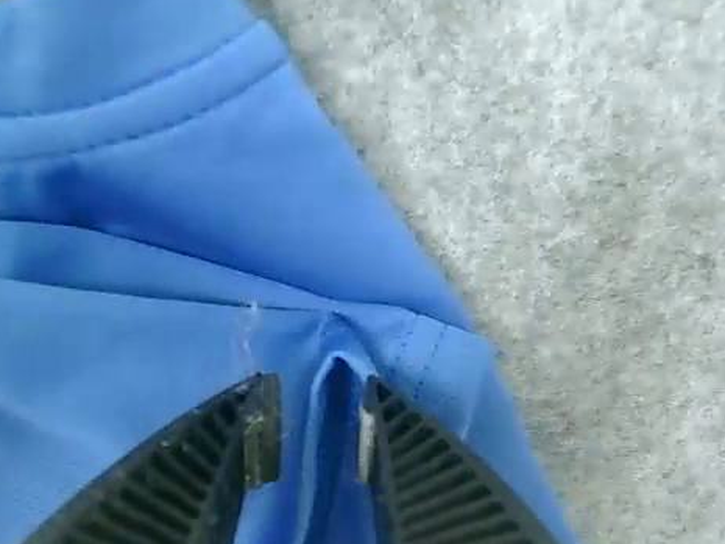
[INFO] the point at (x=571, y=166) distance from viewpoint: 15.6 cm
[INFO] the point at (x=485, y=279) distance from viewpoint: 15.8 cm
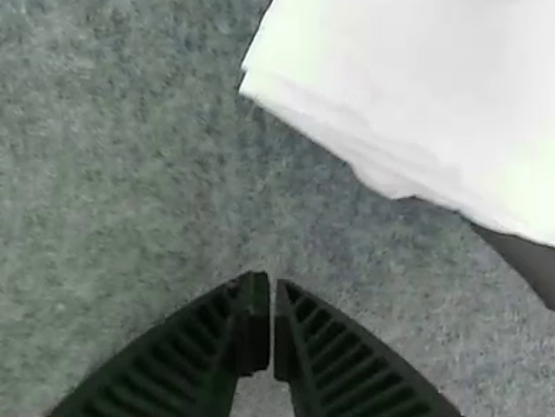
[INFO] the point at (x=481, y=2) distance from viewpoint: 18.9 cm
[INFO] the point at (x=308, y=178) distance from viewpoint: 25.5 cm
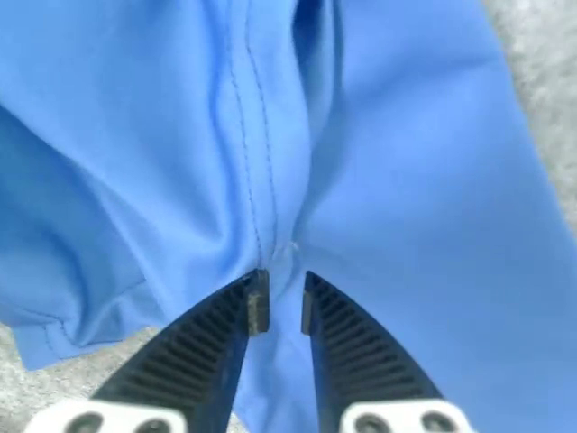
[INFO] the point at (x=139, y=306) distance from viewpoint: 14.7 cm
[INFO] the point at (x=281, y=188) distance from viewpoint: 12.2 cm
